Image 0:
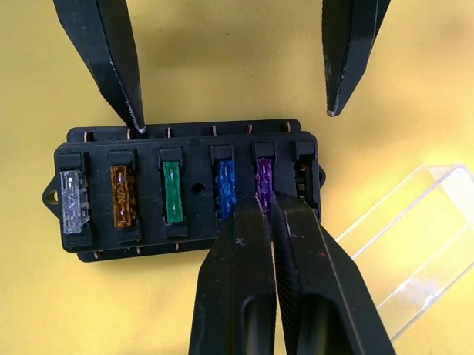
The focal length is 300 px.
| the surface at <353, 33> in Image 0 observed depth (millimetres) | 93 |
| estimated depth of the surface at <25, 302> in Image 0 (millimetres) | 118 |
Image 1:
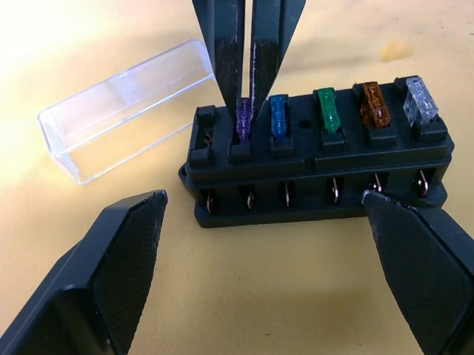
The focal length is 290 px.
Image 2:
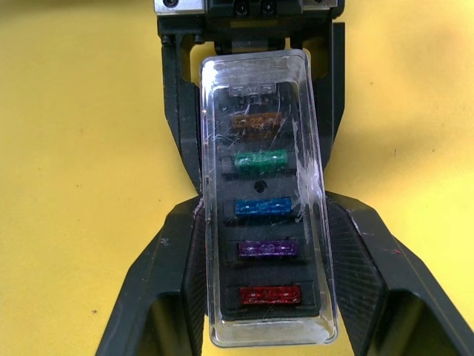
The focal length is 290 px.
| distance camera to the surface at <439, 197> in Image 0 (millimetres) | 139 |
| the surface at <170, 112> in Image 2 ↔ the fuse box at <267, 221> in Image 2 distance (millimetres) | 64 |
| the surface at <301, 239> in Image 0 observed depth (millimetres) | 69 |
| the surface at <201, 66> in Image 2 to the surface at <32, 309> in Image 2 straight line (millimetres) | 123 |
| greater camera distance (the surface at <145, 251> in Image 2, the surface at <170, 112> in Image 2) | surface at <170, 112> in Image 2 |
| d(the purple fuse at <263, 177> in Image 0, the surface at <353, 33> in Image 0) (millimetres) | 54 |
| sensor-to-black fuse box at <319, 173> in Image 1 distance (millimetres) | 104 |
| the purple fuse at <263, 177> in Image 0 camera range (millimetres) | 105 |
